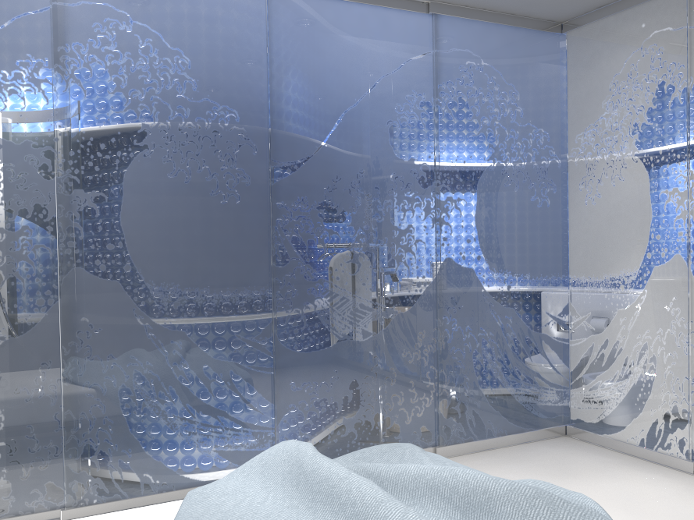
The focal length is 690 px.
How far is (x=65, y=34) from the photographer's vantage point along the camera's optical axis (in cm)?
323

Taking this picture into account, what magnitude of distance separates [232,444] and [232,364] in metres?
0.42

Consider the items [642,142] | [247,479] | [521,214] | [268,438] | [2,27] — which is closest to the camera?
[247,479]

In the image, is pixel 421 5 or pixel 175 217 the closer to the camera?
pixel 175 217

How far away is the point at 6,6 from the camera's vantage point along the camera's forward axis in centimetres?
313

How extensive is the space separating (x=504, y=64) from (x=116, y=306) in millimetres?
2784

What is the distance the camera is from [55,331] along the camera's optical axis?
3.24m

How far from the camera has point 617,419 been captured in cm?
430

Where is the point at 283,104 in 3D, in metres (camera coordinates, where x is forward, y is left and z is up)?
(3.73, 0.34, 0.84)

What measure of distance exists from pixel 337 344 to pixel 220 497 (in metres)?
1.65

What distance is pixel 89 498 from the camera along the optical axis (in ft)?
10.8

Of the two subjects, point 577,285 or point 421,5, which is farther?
point 577,285

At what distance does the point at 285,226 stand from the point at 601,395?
2300mm

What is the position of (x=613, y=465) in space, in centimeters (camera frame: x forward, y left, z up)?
(404, -155, -119)

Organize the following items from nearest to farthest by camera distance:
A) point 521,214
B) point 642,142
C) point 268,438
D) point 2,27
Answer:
point 2,27
point 268,438
point 642,142
point 521,214

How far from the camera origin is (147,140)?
341cm

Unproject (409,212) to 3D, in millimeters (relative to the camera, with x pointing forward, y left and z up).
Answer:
(4107, -368, 281)

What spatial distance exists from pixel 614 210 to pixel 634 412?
123cm

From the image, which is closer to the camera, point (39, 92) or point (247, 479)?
point (247, 479)

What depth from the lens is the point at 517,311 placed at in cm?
447

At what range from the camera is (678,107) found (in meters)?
3.89

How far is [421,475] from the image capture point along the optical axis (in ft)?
7.25

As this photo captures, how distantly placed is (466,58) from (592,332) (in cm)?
190
